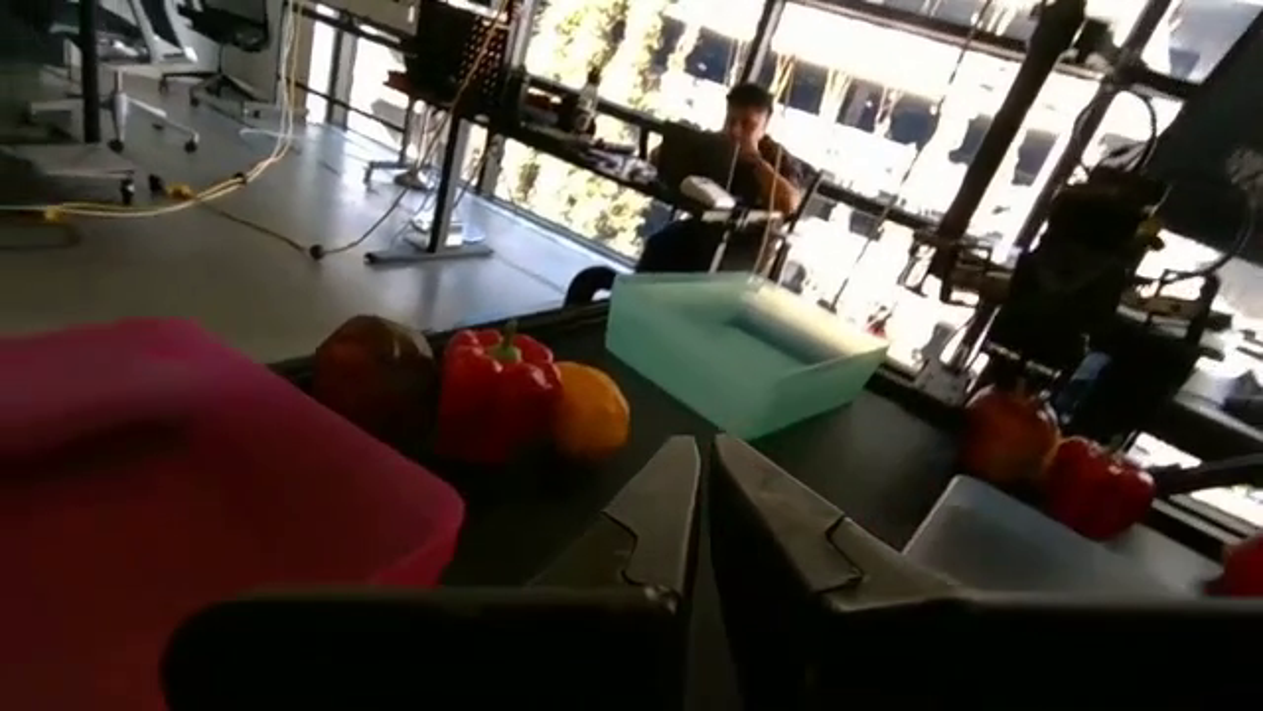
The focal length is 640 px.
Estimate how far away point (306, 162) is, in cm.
370.9
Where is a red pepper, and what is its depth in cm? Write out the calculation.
Position in the image: (502, 382)
Endpoints: (493, 462), (506, 327)
Size in pixels = sqrt((506 - 493)^2 + (462 - 327)^2) = 136 px
True size: about 7.7 cm
Depth = focal length * true size / size in pixels = 640 * 7.7 / 136 = 36.2 cm
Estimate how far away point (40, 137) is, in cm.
263.8
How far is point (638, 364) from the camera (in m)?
0.554
